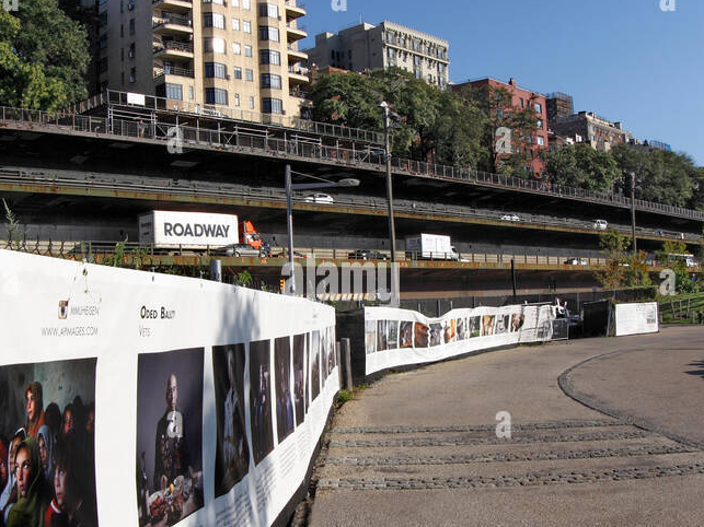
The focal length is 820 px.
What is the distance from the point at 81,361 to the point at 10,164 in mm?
60067

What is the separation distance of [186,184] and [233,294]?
57003mm

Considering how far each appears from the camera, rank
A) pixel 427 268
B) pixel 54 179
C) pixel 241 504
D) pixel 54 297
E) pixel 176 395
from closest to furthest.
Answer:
pixel 54 297, pixel 176 395, pixel 241 504, pixel 54 179, pixel 427 268

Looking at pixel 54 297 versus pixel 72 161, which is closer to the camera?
pixel 54 297

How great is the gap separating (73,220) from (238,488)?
5555 centimetres

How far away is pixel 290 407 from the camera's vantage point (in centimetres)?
960

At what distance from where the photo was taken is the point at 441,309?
165ft

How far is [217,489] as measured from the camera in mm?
5833

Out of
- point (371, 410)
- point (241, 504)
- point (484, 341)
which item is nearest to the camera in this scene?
point (241, 504)

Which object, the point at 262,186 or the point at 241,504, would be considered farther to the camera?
the point at 262,186

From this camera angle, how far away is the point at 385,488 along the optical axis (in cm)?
1030

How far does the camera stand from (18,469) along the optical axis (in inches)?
131

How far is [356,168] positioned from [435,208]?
8450 mm

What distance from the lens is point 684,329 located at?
52.4 metres

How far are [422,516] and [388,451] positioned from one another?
14.2ft

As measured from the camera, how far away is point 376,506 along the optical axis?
932cm

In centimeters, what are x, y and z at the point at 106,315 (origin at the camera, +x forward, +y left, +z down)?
(424, 128, 27)

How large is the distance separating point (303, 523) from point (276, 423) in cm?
130

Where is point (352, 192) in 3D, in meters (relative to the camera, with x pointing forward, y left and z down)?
(78.26, 0.03, -6.55)

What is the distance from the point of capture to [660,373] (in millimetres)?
23191

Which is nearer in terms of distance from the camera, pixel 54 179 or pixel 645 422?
pixel 645 422

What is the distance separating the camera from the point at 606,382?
21576mm

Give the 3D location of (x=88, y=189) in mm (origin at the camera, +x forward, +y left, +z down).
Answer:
(54765, 17534, -4829)
